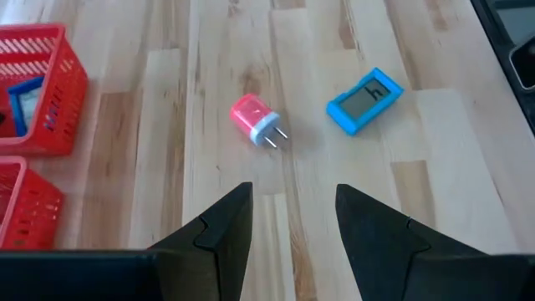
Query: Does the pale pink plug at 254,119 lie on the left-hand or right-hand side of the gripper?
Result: left
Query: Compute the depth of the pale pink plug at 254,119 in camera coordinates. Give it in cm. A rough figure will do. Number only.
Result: 22
